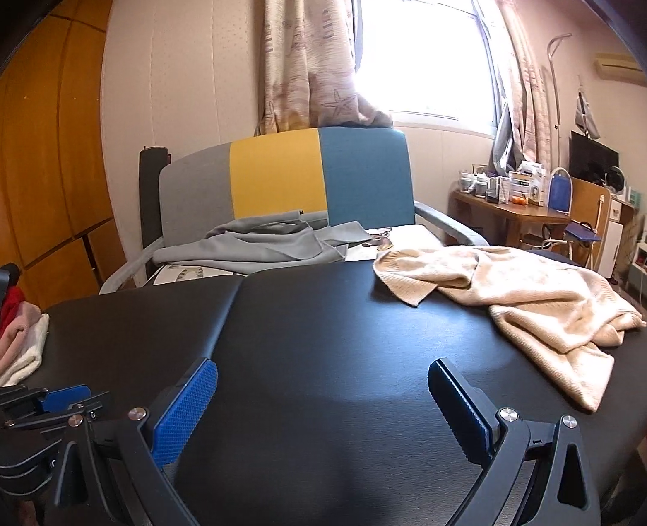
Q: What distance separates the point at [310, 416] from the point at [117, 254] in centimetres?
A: 159.0 centimetres
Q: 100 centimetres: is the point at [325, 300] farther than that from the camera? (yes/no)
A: No
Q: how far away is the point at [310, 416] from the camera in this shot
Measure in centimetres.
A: 23.0 centimetres
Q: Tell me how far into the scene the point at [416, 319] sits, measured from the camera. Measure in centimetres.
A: 35.8 centimetres
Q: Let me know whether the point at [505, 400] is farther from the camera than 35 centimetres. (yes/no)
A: No
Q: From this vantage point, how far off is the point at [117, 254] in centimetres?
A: 119.1 centimetres
